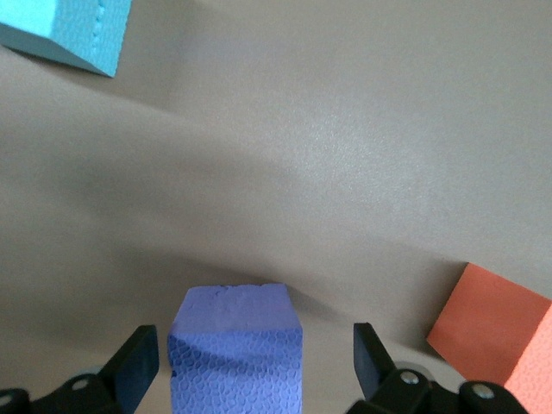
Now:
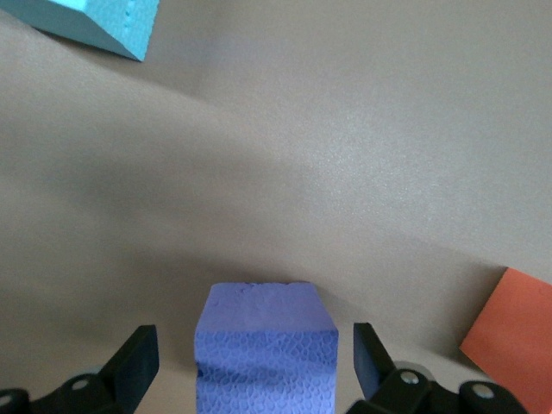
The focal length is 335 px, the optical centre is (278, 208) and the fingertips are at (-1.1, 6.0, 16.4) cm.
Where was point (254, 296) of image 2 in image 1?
[227, 298]
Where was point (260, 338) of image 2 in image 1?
[229, 338]
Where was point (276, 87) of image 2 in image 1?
[243, 99]
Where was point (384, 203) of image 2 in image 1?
[350, 205]
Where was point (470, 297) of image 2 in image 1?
[434, 292]
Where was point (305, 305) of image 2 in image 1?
[275, 305]
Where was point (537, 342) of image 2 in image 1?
[494, 332]
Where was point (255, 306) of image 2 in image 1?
[227, 308]
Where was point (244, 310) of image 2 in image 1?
[216, 312]
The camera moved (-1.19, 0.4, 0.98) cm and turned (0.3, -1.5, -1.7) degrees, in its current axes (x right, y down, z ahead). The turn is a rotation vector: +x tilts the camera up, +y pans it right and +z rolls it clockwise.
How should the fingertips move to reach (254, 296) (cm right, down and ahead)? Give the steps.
In image 1: (227, 298)
Lens distortion: small
Without the rotation = (227, 298) rotated by (-0.3, 1.5, 1.7) degrees = (233, 298)
Shift in x = 233 - 254 = -21 px
Pixels from centre = 233 - 278 = -45 px
Depth = (focal length * move right - pixels from centre * move ahead) / shift = (335 * (-1.19) - (-45) * 0.98) / (-21) = (-398.65 - (-44.1)) / (-21) = -354.55 / (-21) = 16.9 cm
Right of the camera = (x - centre x) * depth / focal length = (254 - 278) * 16.9 / 335 = -1.2 cm
Down from the camera = (y - centre y) * depth / focal length = (296 - 208) * 16.9 / 335 = 4.4 cm
From the fingertips = (right, down, depth) - fingertips = (-1.2, 4.4, 16.9) - (-1.1, 6.0, 16.4) = (-0.1, -1.6, 0.5) cm
Between the fingers? maybe
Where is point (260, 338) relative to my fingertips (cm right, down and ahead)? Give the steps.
In image 1: (229, 338)
Lens distortion: small
Without the rotation = (229, 338) rotated by (-0.3, 1.5, 1.7) degrees = (234, 338)
Shift in x = 234 - 260 = -26 px
Pixels from centre = 234 - 278 = -44 px
Depth = (focal length * move right - pixels from centre * move ahead) / shift = (335 * (-1.19) - (-44) * 0.98) / (-26) = (-398.65 - (-43.12)) / (-26) = -355.53 / (-26) = 13.7 cm
Right of the camera = (x - centre x) * depth / focal length = (260 - 278) * 13.7 / 335 = -0.7 cm
Down from the camera = (y - centre y) * depth / focal length = (338 - 208) * 13.7 / 335 = 5.3 cm
From the fingertips = (right, down, depth) - fingertips = (-0.7, 5.3, 13.7) - (-1.1, 6.0, 16.4) = (0.4, -0.7, -2.7) cm
Between the fingers? maybe
